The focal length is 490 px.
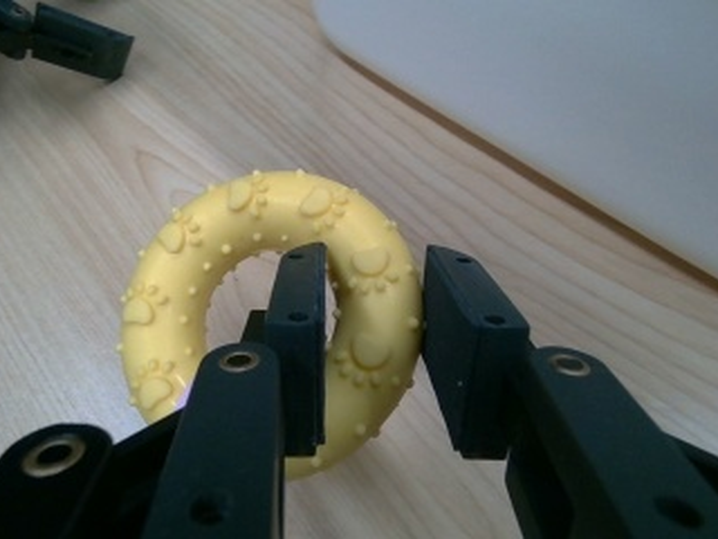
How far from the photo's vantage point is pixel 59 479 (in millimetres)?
52

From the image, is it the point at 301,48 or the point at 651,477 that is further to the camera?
the point at 301,48

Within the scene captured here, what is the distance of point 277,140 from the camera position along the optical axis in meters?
0.207

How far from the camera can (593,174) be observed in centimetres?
16.0

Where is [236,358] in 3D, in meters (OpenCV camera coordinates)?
(-0.018, 0.013, 0.072)

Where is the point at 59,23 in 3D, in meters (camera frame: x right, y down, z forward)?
(-0.127, -0.104, 0.199)

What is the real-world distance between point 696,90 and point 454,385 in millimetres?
95

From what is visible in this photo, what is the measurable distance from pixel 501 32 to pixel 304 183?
8.2cm

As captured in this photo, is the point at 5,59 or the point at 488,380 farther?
the point at 5,59

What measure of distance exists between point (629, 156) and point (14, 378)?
0.213m

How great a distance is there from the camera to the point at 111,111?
0.224 m

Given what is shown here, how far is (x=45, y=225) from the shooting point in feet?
0.640

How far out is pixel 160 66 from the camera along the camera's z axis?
9.32 inches

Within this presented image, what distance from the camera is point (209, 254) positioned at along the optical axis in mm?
111

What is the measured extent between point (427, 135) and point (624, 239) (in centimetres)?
8.3

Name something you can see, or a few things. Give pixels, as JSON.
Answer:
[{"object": "yellow rubber ring toy", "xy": [198, 293]}]

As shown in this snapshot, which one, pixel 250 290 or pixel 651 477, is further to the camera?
pixel 250 290

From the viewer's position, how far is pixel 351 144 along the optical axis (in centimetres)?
20.3
